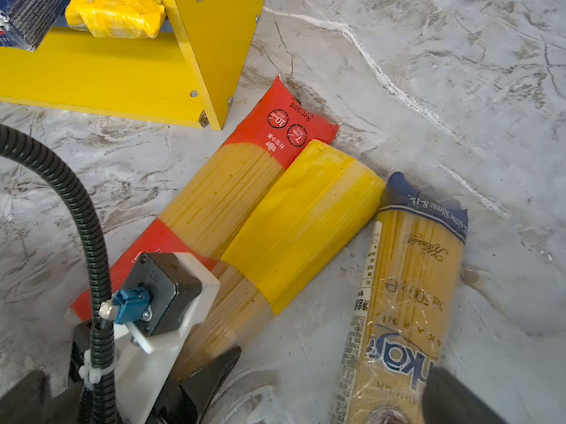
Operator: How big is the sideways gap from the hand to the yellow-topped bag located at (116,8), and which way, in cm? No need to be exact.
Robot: Best guess: 9 cm left.
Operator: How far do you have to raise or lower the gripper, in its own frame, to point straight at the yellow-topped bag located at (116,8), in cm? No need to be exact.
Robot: It's 6 cm up in the gripper's frame.
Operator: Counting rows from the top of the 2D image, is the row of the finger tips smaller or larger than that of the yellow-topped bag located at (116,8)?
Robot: The row number is larger for the finger tips.
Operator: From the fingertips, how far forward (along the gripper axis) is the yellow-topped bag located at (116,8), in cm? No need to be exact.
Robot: Looks like 24 cm.
